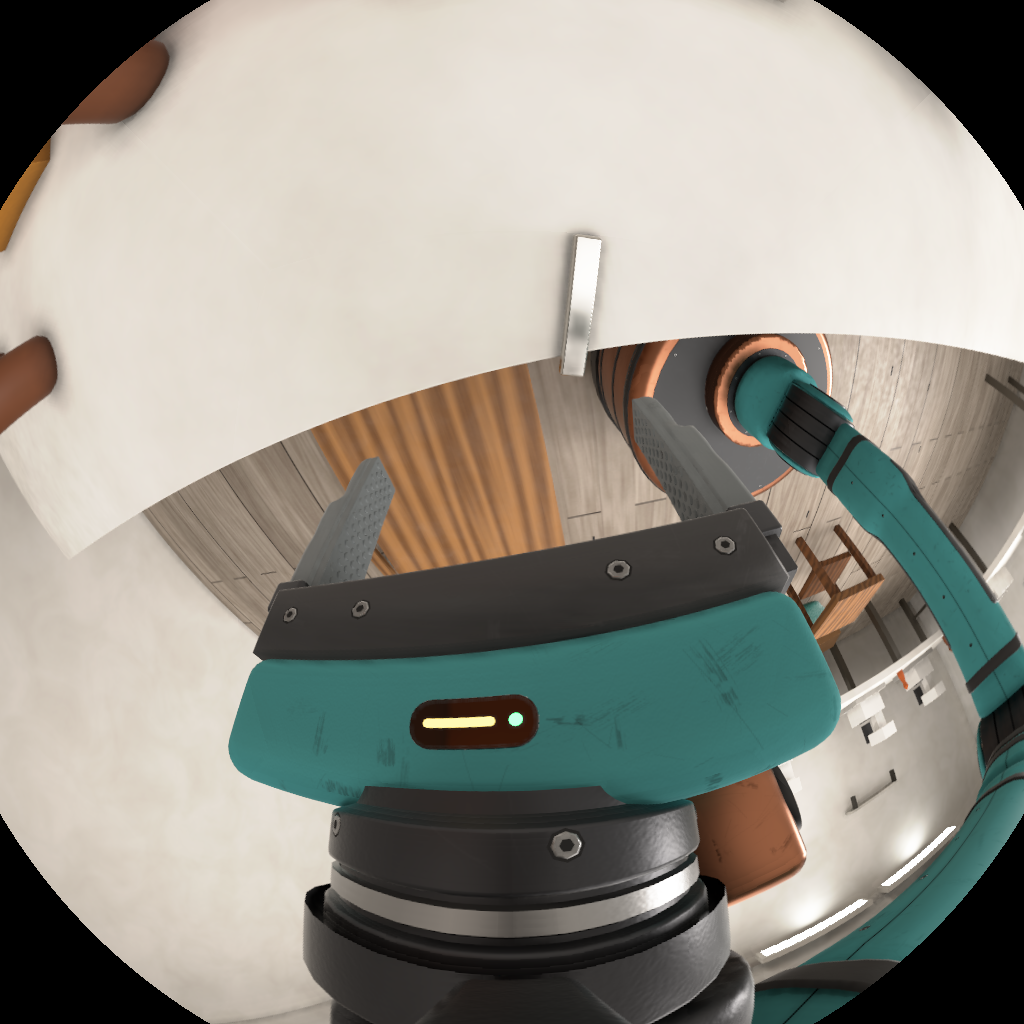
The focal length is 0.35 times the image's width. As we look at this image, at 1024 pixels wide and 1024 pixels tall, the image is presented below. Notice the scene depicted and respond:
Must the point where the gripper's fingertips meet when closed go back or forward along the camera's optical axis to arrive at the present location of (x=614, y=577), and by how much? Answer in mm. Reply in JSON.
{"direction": "back", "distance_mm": 92}

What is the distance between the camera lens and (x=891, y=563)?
191.8 cm

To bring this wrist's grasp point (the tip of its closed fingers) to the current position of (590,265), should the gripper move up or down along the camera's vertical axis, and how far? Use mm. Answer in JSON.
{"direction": "up", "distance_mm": 111}

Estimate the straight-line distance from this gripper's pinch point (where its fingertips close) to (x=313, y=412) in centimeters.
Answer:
16.7

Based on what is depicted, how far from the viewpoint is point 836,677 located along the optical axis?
256.9cm

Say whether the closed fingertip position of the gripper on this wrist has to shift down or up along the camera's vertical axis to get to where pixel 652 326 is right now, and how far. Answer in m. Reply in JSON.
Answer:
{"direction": "up", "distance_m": 0.090}

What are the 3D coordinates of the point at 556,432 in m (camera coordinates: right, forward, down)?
(0.150, 1.183, -0.268)

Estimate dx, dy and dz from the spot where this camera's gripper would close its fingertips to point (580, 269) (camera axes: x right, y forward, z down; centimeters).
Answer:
(4.2, 1.8, -10.9)

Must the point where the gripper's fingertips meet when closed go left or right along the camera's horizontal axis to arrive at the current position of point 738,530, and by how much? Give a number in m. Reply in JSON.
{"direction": "right", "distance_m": 0.046}

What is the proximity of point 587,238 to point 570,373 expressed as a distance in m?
0.086

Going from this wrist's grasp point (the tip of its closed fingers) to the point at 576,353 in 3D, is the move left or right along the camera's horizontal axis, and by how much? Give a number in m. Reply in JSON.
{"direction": "right", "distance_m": 0.042}

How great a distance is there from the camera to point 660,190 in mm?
137

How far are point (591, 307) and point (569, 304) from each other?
13 millimetres

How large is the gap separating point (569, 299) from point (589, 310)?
0.014m

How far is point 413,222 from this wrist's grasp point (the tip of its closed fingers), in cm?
14.7

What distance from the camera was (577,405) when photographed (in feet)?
3.672

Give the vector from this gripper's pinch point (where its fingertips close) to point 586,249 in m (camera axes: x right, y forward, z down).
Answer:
(0.045, 0.010, -0.118)

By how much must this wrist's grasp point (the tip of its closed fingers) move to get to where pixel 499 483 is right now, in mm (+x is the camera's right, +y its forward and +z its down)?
(-22, 577, -29)

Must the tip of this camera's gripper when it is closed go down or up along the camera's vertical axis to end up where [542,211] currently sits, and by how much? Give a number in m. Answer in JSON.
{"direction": "up", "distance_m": 0.140}

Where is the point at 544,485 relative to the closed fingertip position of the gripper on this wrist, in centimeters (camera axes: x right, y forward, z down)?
(7.0, 58.3, -2.6)
